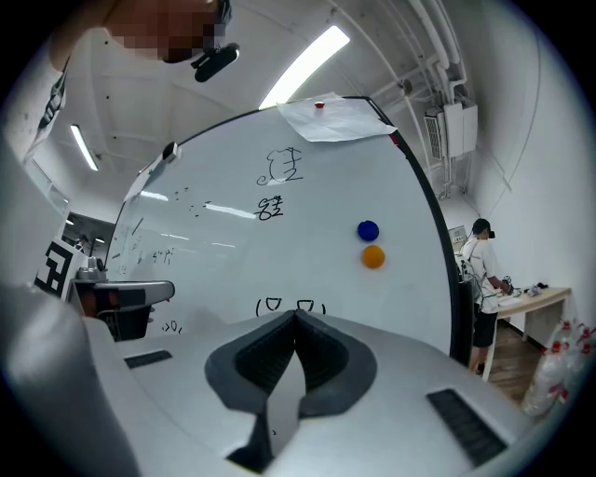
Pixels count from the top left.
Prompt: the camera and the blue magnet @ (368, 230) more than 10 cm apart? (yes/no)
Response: Yes

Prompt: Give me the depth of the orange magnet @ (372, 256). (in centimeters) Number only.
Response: 16.5

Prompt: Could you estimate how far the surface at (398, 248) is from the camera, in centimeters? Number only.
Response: 16.8

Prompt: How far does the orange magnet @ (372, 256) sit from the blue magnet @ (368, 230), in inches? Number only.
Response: 1.4

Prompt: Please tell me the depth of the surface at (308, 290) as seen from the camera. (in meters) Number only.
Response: 0.173

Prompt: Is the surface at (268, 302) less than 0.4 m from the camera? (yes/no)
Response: Yes

